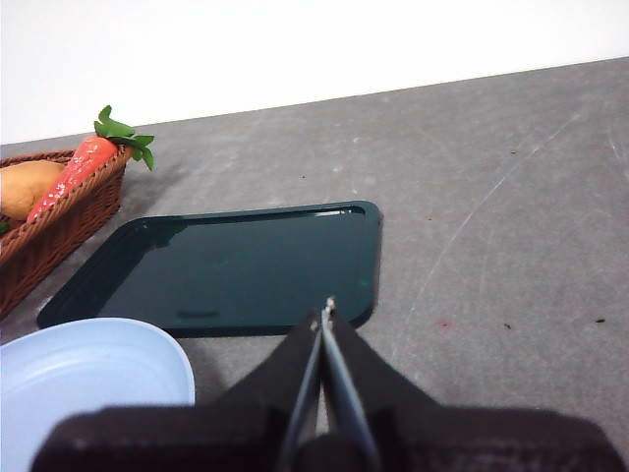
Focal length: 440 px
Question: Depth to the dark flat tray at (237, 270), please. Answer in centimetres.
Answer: 37 centimeters

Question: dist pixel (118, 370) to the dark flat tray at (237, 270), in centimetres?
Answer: 11 centimeters

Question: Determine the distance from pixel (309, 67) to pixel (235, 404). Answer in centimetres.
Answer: 70 centimeters

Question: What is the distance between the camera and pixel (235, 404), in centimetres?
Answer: 8 centimeters

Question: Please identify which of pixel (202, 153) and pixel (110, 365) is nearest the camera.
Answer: pixel (110, 365)

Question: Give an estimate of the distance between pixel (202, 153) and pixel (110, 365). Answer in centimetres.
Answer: 39 centimeters

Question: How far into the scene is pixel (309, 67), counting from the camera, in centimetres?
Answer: 71 centimeters

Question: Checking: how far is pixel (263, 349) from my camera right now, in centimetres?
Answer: 29 centimeters

